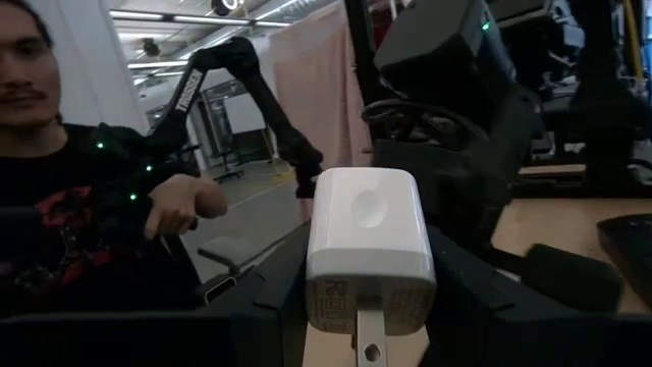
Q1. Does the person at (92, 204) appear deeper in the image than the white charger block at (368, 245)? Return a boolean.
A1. true

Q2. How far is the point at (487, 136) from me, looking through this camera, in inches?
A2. Approximately 8.3 in.

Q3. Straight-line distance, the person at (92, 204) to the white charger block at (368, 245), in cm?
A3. Looks like 58.6 cm.

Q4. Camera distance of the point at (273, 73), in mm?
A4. 2928 mm or so.

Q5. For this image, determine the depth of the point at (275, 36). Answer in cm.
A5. Close to 278.2 cm.

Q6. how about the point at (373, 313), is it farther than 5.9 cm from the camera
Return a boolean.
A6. true

